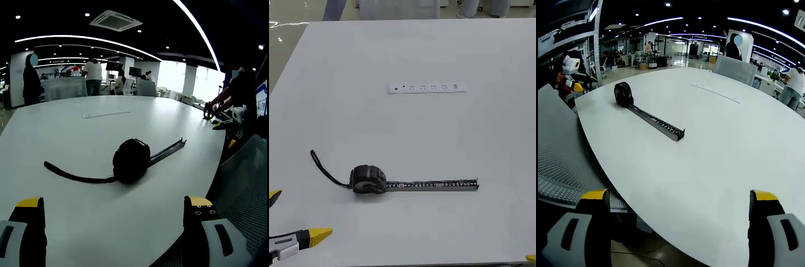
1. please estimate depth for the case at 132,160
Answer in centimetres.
About 23.0 centimeters from the camera.
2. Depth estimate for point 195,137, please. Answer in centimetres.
Around 54.1 centimeters.
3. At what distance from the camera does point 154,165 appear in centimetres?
Close to 30.9 centimeters.
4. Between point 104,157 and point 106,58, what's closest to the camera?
Point 104,157.
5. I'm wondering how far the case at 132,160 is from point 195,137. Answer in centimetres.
Straight line: 44.7 centimeters.
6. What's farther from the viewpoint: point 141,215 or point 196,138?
Point 196,138, I'd say.
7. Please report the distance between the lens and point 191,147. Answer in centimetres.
Depth: 43.9 centimeters.
